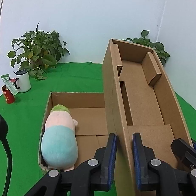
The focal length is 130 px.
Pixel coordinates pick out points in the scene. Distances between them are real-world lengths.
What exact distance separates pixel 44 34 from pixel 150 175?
112.5cm

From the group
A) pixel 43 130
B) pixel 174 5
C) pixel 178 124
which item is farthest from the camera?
pixel 174 5

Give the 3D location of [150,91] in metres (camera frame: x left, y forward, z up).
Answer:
(-0.079, 0.186, 0.010)

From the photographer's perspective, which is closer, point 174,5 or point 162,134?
point 162,134

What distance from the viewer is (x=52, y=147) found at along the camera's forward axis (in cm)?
27.7

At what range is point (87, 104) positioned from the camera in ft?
1.883

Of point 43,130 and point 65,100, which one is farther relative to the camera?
point 65,100

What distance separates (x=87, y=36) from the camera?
3.448 ft

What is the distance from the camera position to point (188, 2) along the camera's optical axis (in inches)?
24.56

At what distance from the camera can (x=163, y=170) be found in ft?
0.201

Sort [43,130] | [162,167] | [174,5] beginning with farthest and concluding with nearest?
[174,5] → [43,130] → [162,167]

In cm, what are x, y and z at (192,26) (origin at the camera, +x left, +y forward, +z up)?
(-63.7, 64.0, 52.6)

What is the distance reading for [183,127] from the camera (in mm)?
126

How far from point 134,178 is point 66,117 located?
30.9 cm

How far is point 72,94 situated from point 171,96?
0.442m

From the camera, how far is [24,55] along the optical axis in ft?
2.728

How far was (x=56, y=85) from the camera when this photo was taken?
0.764 metres

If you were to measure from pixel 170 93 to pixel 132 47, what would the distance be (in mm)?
101

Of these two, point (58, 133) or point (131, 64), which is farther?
point (58, 133)

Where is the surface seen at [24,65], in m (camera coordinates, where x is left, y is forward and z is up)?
(0.513, 0.775, 0.217)

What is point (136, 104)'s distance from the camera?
0.563 ft

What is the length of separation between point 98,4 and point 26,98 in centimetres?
90.2

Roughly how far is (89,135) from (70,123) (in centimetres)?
11.4
